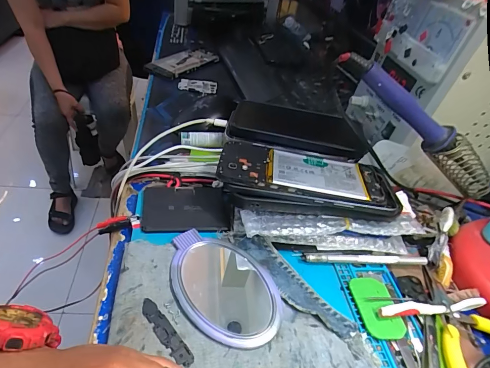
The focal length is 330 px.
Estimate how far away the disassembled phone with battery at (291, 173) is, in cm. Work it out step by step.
Edge pixels: (216, 170), (401, 204)
Physical size ≈ 19.0 cm
Size in the image = √((401 - 216)² + (204 - 170)²) = 188 px
Distance = focal length × physical size / size in the image = 330 × 19.0 / 188 = 33.4 cm
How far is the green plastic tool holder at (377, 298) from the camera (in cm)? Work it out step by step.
Edge pixels: (360, 277), (392, 340)
Physical size ≈ 6.1 cm
Size in the image = √((392 - 360)² + (340 - 277)²) = 71 px
Distance = focal length × physical size / size in the image = 330 × 6.1 / 71 = 28.4 cm
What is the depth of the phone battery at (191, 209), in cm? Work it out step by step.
Edge pixels: (142, 208), (231, 208)
Physical size ≈ 9.6 cm
Size in the image = 231 - 142 = 89 px
Distance = focal length × physical size / size in the image = 330 × 9.6 / 89 = 35.6 cm
